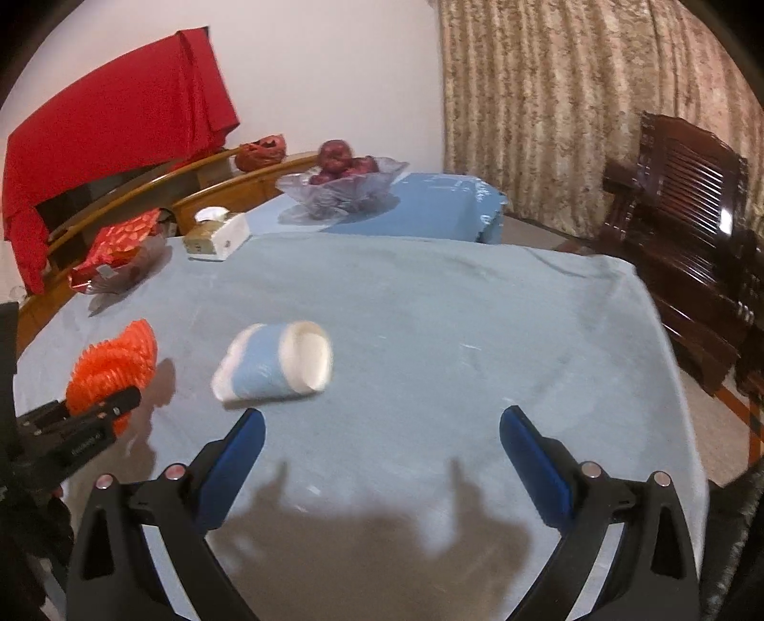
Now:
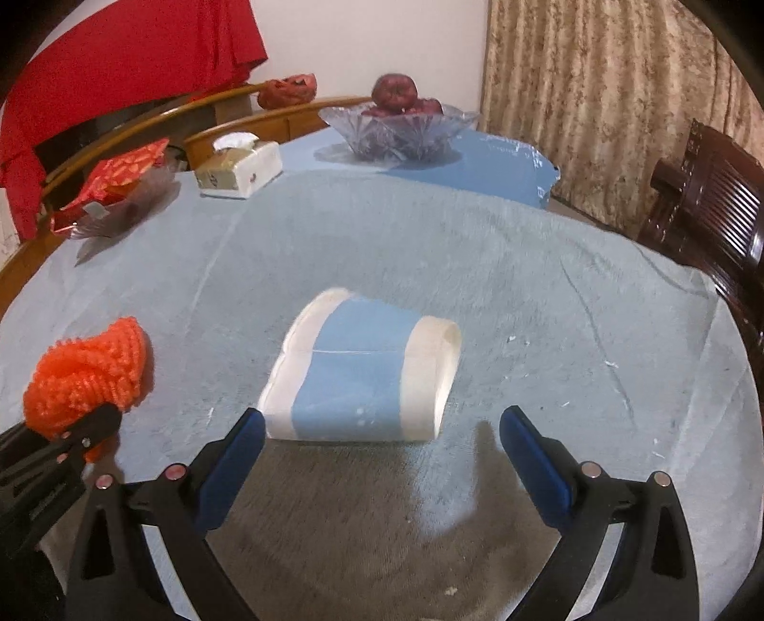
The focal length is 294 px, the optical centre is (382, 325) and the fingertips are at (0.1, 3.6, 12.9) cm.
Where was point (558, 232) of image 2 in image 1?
[447, 256]
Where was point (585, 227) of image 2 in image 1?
[475, 246]
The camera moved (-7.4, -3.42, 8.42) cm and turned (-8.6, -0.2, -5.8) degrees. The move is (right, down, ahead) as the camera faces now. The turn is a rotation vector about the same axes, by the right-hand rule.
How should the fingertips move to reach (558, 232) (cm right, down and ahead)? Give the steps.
Match in image 1: (447, 256)
Lens distortion: too large to triangulate
Depth ≈ 22.0 cm
Right of the camera ≈ 15.9 cm
Down from the camera ≈ -8.3 cm
From the fingertips = (right, down, depth) − fingertips = (15.9, -8.3, 22.0) − (0.1, 3.6, 12.9) = (15.8, -11.9, 9.1) cm
If I closed now, would that point be between the fingertips? no
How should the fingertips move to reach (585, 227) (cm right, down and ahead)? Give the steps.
Match in image 1: (475, 246)
Lens distortion: too large to triangulate
Depth ≈ 22.2 cm
Right of the camera ≈ 19.7 cm
Down from the camera ≈ -9.4 cm
From the fingertips = (right, down, depth) − fingertips = (19.7, -9.4, 22.2) − (0.1, 3.6, 12.9) = (19.6, -13.0, 9.3) cm
If I closed now, would that point be between the fingertips? no
